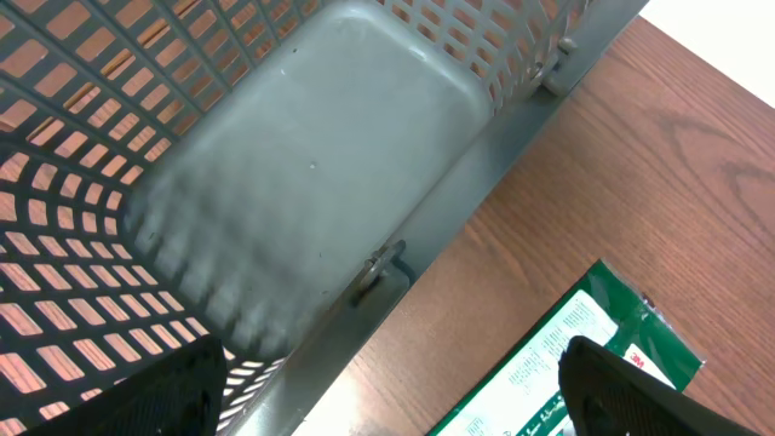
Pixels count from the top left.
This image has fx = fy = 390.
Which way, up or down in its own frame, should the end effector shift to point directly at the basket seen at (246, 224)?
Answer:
down
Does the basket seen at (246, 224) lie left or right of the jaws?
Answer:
left
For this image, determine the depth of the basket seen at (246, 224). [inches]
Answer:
16
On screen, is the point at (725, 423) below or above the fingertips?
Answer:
below
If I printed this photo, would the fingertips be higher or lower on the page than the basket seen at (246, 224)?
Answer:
lower
